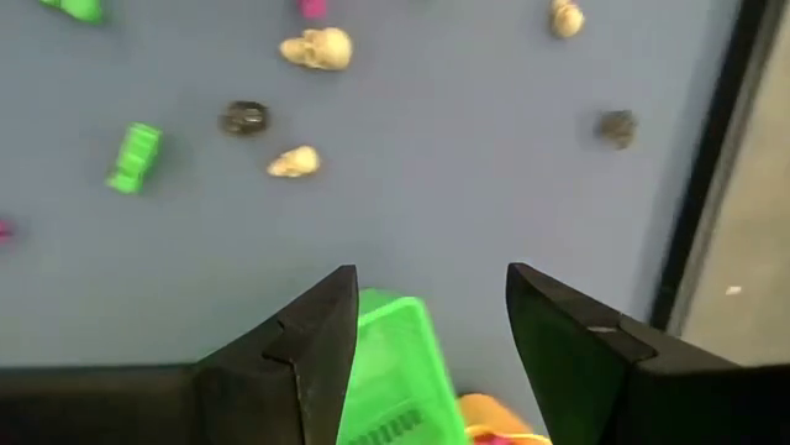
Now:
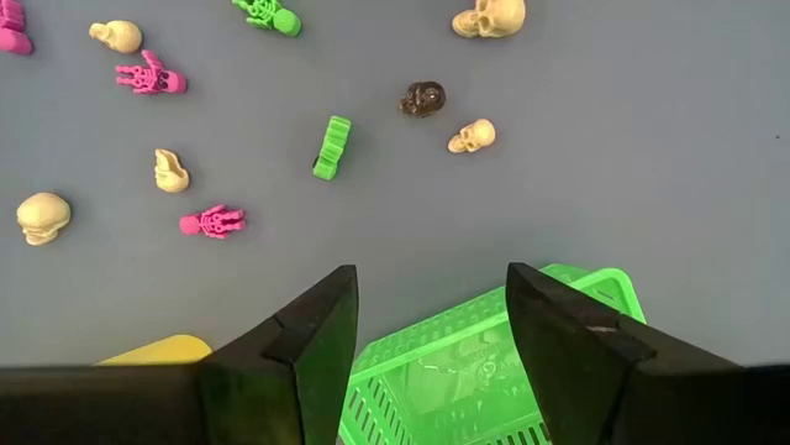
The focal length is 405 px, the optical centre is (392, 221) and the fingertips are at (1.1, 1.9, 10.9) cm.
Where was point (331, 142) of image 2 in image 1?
[131, 153]
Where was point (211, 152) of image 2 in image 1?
out of view
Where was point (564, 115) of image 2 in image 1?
[386, 150]
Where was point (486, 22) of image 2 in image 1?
[313, 54]
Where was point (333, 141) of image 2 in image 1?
[134, 152]
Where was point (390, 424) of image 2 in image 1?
out of view
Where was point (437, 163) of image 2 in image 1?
[256, 184]
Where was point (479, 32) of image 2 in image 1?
[306, 62]
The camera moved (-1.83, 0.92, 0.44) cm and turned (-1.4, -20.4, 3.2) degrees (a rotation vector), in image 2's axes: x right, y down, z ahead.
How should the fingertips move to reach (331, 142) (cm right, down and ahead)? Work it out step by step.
In image 1: (131, 153)
Lens distortion: small, but the point shifts too little to triangulate reliably
Depth by eye ≈ 20.8 cm
Right of the camera = (x - centre x) · depth / focal length = (331 - 392) · 20.8 / 405 = -3.1 cm
Down from the camera = (y - centre y) · depth / focal length = (142 - 221) · 20.8 / 405 = -4.1 cm
Offset = (right, down, depth) - fingertips = (-3.1, -4.1, 20.8) - (1.1, 1.9, 10.9) = (-4.2, -6.0, 9.9) cm
Between the fingers? no
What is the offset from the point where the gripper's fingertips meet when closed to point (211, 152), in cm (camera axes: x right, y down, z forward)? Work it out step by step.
In image 1: out of view, so can't triangulate
Depth by eye ≈ 22.9 cm
Right of the camera = (x - centre x) · depth / focal length = (211 - 392) · 22.9 / 405 = -10.2 cm
Down from the camera = (y - centre y) · depth / focal length = (152 - 221) · 22.9 / 405 = -3.9 cm
Offset = (right, down, depth) - fingertips = (-10.2, -3.9, 22.9) - (1.1, 1.9, 10.9) = (-11.3, -5.8, 12.0) cm
Between the fingers? no
